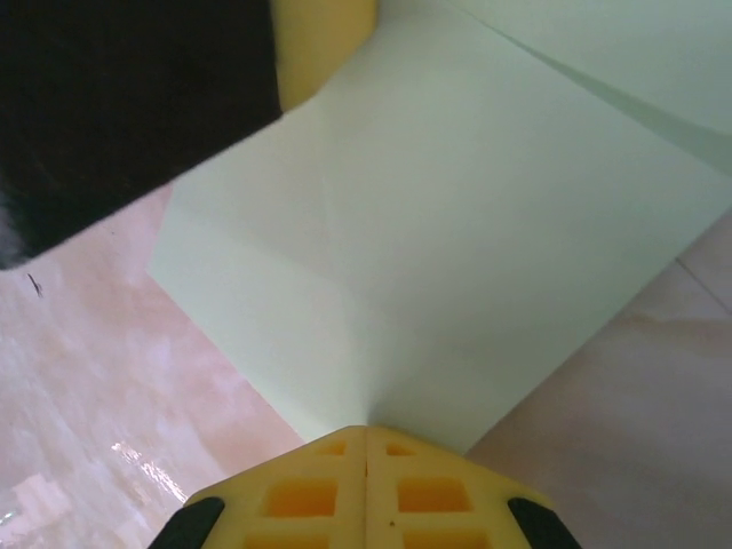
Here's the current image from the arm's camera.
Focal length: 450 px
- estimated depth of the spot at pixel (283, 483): 70 millimetres
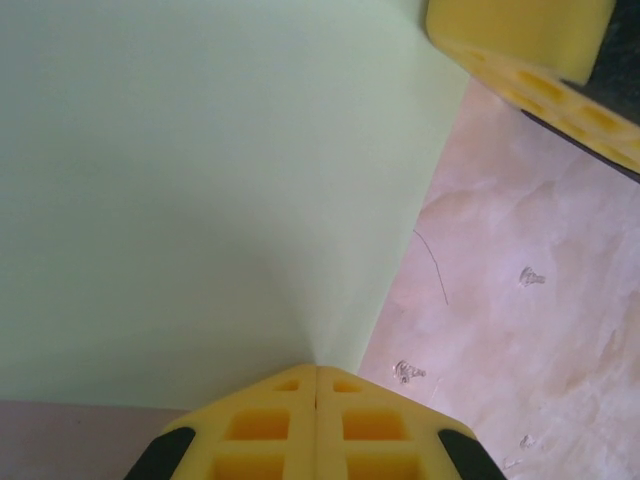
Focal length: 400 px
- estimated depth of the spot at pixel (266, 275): 82 millimetres
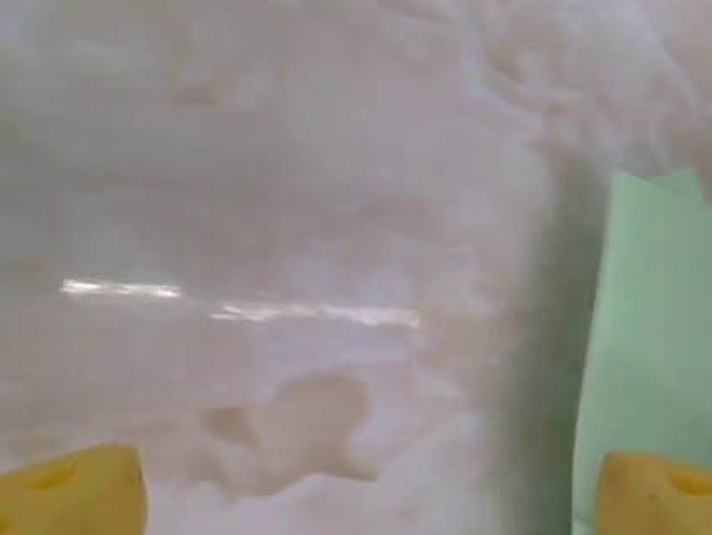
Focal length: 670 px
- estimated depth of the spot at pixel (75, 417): 131 millimetres
